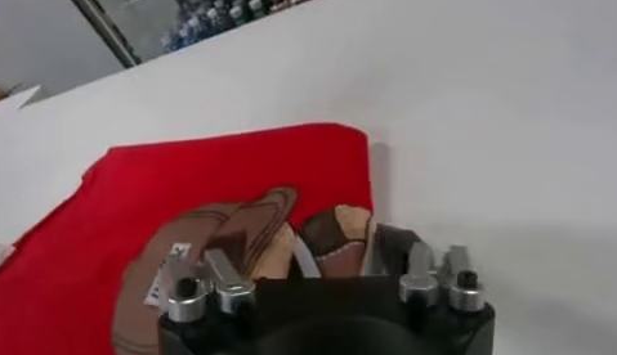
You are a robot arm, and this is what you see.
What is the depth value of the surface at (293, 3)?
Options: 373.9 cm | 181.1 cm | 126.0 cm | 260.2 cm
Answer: 126.0 cm
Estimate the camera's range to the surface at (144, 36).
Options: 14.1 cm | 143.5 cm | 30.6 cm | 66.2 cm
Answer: 143.5 cm
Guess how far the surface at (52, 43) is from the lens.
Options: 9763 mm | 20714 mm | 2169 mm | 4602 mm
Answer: 2169 mm
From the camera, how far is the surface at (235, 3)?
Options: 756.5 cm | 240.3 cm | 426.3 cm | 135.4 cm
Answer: 135.4 cm
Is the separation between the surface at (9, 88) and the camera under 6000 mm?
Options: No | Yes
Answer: Yes
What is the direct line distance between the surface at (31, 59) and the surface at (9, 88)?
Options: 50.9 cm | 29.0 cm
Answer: 29.0 cm
